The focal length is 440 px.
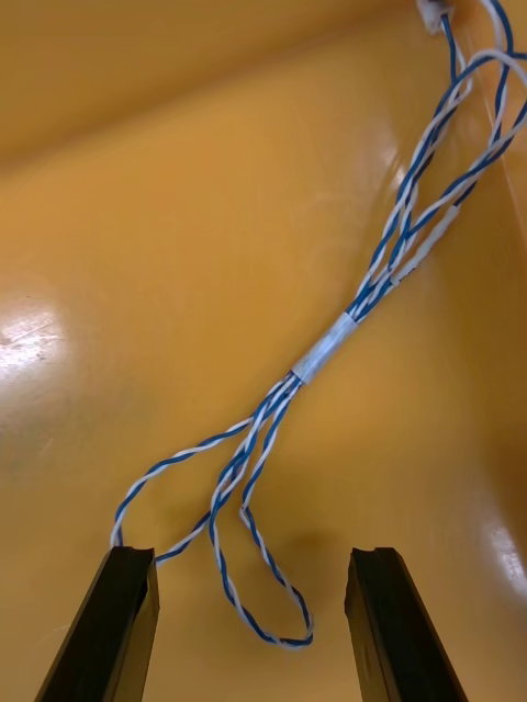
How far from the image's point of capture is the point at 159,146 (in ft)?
0.34

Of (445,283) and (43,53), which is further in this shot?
(445,283)

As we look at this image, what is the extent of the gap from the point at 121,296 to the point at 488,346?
9.6 cm

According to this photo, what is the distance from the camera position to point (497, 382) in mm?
114

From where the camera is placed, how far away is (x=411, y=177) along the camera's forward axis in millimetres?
105

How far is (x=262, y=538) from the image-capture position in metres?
0.12

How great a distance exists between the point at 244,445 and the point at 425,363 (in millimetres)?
52

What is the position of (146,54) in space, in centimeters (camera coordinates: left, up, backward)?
(2.2, 6.2, -8.9)

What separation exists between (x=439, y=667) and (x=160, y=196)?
0.365 feet

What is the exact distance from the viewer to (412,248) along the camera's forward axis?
0.353 feet

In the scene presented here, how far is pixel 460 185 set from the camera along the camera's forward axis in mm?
101

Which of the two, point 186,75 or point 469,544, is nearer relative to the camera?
point 186,75

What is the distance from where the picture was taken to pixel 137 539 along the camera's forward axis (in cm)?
11.7

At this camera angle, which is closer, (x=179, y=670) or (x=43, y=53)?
(x=43, y=53)

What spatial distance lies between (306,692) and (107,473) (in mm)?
87

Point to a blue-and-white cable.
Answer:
(324, 348)

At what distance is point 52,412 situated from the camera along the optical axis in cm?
11.2

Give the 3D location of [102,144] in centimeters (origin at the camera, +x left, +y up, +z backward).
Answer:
(3.7, 5.0, -10.4)
